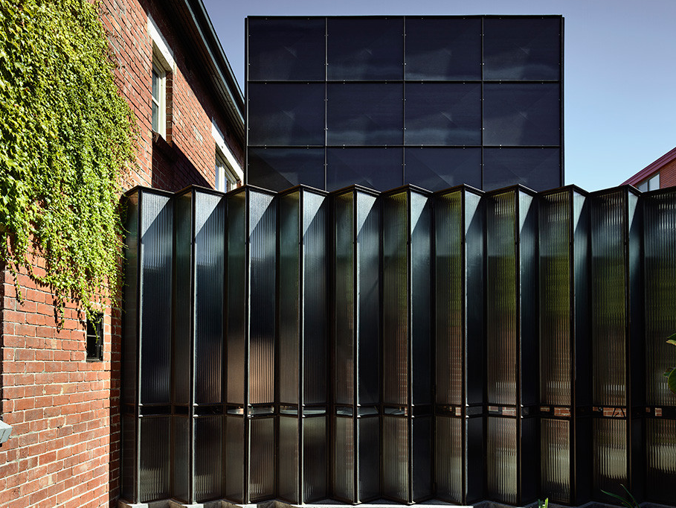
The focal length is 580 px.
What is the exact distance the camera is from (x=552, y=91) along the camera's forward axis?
1169 cm

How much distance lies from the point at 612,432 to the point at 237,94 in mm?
10499

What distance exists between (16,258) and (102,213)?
1.43m

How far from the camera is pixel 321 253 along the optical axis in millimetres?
7924

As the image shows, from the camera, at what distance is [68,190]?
252 inches

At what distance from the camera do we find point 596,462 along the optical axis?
7478 mm

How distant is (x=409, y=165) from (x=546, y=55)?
366cm

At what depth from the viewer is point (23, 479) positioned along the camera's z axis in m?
5.74

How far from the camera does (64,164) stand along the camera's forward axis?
6280mm

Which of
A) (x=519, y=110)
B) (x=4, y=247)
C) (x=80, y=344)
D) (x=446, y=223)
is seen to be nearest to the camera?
(x=4, y=247)

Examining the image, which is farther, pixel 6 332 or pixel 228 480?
pixel 228 480

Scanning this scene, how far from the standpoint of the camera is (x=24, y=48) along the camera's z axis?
5669mm

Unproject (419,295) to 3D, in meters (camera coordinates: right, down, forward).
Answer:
(1.12, 0.56, 7.83)

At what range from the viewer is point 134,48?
8.42m

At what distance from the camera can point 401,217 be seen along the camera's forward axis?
26.0 feet

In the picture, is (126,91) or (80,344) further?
(126,91)

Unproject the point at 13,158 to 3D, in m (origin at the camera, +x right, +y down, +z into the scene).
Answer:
(-2.97, -0.87, 5.44)

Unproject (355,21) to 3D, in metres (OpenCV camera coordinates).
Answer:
(0.38, -4.81, 12.05)

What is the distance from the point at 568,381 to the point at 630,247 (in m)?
2.00

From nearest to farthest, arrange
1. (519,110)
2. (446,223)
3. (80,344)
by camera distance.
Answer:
(80,344) < (446,223) < (519,110)

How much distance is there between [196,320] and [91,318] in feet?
4.13

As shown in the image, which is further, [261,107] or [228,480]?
[261,107]

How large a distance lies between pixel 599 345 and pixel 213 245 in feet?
17.6
